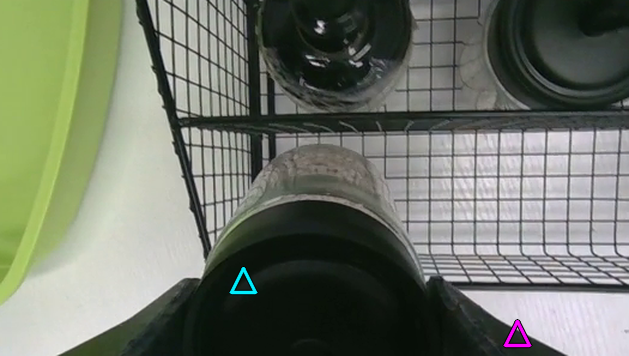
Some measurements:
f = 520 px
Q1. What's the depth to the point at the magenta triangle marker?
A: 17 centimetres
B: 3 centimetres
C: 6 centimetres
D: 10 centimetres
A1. D

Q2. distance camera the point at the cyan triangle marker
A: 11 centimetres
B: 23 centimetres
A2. A

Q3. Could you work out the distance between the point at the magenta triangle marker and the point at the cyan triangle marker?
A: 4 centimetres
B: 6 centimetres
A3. B

